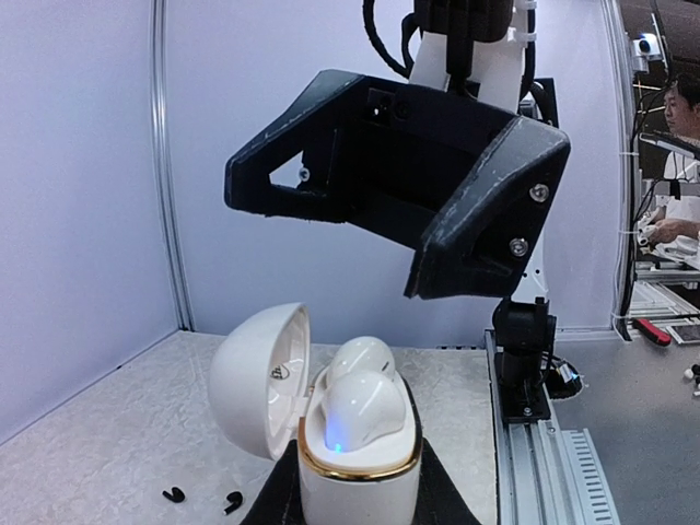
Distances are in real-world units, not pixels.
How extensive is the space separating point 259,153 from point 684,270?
134.7 cm

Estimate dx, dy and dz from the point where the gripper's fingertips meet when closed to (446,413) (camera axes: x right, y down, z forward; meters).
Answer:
(0.134, 0.162, 0.413)

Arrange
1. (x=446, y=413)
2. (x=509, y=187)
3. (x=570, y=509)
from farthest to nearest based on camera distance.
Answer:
1. (x=446, y=413)
2. (x=570, y=509)
3. (x=509, y=187)

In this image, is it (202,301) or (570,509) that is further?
(202,301)

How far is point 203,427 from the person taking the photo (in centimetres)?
50.4

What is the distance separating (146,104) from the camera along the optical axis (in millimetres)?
787

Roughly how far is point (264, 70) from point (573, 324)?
844 millimetres

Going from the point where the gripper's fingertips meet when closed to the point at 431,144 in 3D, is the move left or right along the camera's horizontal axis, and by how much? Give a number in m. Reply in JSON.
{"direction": "right", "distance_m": 0.030}

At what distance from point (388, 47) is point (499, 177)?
696 mm

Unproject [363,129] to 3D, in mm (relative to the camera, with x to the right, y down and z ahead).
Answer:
(5, -56, 156)

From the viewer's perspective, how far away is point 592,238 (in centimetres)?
65.7

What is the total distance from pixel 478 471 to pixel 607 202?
1.834ft

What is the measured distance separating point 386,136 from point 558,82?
0.654 meters

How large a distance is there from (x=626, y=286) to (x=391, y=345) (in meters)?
0.515

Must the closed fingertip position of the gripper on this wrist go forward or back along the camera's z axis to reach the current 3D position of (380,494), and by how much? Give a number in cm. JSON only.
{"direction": "back", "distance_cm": 4.2}

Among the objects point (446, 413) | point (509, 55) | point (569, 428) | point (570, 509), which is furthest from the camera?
point (446, 413)

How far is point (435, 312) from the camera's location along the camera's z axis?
2.559ft

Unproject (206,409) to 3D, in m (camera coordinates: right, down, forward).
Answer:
(-0.226, 0.229, 0.548)

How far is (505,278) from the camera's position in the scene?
0.132m

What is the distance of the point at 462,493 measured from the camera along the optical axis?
14.03 inches

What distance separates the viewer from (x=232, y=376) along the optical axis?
7.0 centimetres

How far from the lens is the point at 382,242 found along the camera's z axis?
0.773 m

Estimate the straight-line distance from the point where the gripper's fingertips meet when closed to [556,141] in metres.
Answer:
0.113

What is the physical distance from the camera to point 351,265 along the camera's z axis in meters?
0.802

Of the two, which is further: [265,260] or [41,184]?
[265,260]

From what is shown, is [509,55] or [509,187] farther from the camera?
[509,55]

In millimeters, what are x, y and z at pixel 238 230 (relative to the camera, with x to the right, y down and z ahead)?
(-254, -75, 854)
